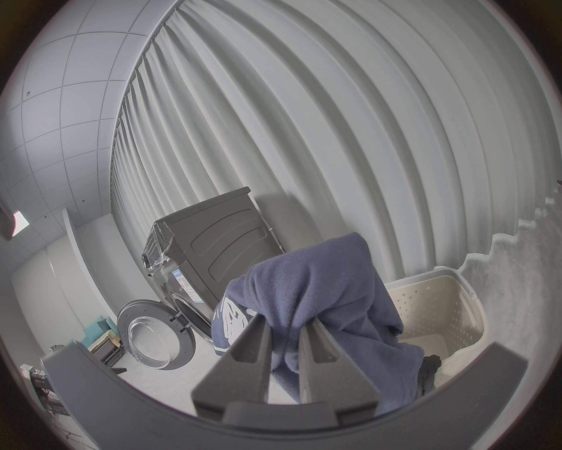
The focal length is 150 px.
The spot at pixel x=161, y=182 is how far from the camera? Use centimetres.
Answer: 106.7 centimetres.
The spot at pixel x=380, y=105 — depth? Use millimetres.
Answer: Roughly 418 millimetres.
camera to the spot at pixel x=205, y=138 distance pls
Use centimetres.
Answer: It's 78.1 centimetres away.
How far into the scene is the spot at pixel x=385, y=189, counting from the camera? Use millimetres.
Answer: Estimated at 566 millimetres.
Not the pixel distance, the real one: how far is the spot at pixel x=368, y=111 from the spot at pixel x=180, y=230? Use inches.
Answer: Estimated: 28.8 inches.
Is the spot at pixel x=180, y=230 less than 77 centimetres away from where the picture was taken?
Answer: Yes
